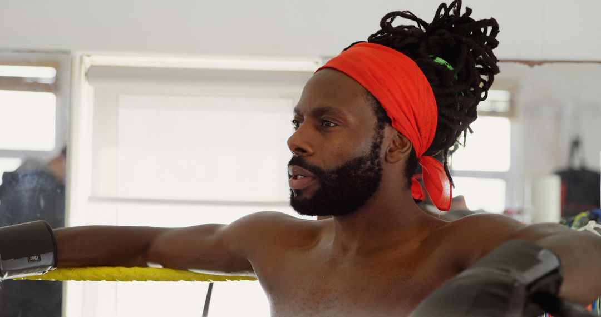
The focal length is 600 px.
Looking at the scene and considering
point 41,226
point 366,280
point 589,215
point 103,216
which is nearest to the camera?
point 366,280

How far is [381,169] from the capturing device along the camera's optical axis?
1.18 meters

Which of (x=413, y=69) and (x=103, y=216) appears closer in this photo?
(x=413, y=69)

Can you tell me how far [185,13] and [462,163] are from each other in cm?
148

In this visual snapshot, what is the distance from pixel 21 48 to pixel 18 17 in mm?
146

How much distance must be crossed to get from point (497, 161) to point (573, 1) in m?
0.84

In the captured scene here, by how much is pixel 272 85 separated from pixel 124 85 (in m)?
0.71

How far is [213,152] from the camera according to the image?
3.02 metres

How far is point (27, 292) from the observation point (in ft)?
9.34

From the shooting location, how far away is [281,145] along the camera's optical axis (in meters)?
3.01

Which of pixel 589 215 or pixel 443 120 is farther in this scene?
pixel 589 215

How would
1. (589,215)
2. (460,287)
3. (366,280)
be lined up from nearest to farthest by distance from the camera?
(460,287)
(366,280)
(589,215)

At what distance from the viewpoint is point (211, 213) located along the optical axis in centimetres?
300

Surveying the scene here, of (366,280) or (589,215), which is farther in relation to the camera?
(589,215)

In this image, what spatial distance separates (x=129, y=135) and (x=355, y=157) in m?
2.11

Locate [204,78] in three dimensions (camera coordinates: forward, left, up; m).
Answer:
(2.81, 0.45, 0.37)

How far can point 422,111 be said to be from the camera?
118cm

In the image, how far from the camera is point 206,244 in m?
1.44

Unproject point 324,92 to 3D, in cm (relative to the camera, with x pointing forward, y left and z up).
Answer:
(119, -5, 13)

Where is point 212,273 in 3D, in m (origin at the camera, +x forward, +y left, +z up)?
(1.40, 0.20, -0.27)

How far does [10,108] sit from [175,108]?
0.78 metres

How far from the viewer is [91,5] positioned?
9.27ft

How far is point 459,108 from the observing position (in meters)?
1.24
